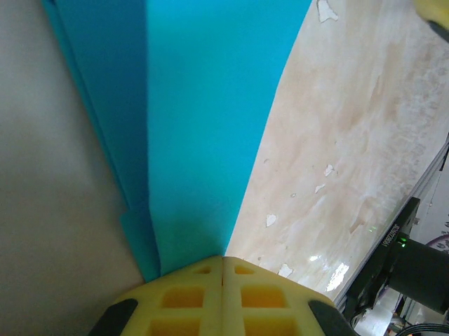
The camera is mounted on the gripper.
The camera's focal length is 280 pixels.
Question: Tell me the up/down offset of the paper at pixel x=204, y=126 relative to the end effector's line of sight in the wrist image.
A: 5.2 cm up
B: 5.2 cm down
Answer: A

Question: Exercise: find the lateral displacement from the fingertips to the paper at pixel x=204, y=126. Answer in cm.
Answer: 0.5 cm to the left

